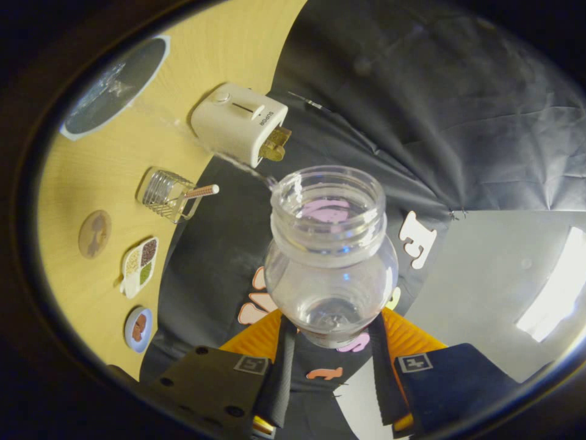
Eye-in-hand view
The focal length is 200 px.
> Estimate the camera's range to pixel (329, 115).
About 806 mm
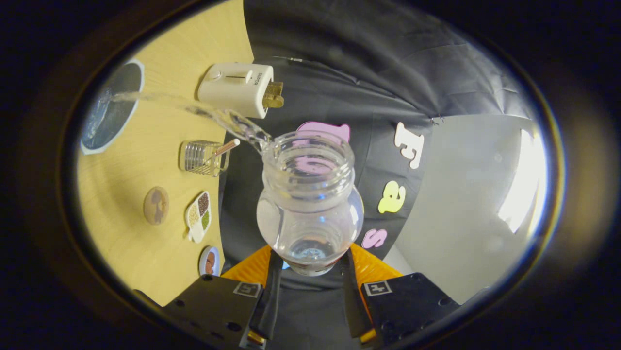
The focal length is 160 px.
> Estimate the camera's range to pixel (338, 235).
About 82 mm
